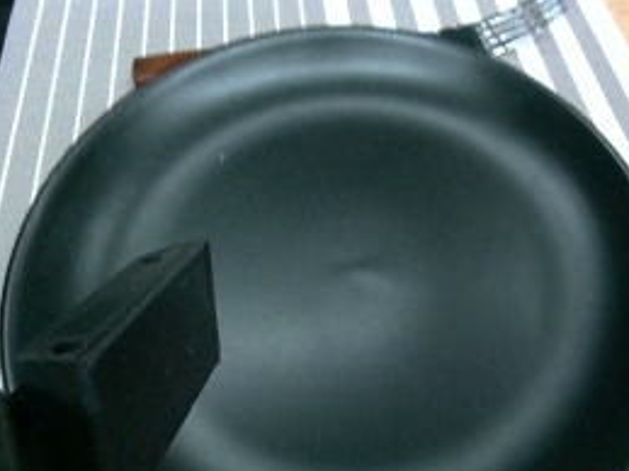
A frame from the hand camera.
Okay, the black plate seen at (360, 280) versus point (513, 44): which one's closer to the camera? The black plate seen at (360, 280).
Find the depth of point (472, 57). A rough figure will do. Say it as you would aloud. Eight inches.
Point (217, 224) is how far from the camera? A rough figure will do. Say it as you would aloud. Eight inches.
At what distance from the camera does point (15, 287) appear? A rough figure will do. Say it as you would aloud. Seven inches.
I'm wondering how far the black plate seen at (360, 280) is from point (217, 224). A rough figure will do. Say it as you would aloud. Two inches.
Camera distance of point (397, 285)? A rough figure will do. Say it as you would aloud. Seven inches.
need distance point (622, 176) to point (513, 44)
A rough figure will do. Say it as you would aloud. Four inches.
